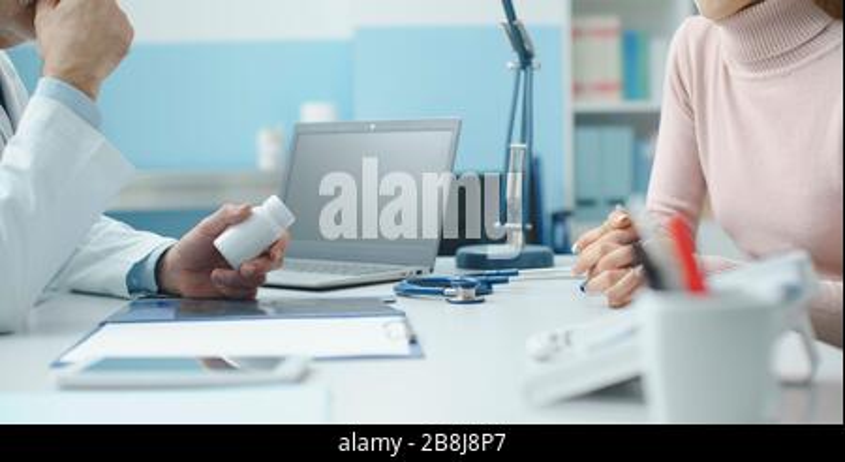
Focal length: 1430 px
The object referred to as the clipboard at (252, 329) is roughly 34 cm long.
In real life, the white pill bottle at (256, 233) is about 9 cm long.
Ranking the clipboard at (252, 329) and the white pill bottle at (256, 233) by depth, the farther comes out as the white pill bottle.
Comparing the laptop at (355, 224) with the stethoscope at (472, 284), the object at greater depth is the laptop.
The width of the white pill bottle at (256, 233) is 4 cm.
